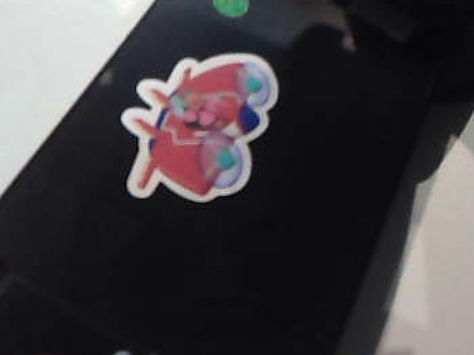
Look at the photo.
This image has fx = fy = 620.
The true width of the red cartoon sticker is 0.04 m.
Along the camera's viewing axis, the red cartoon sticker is 0.15 m out.
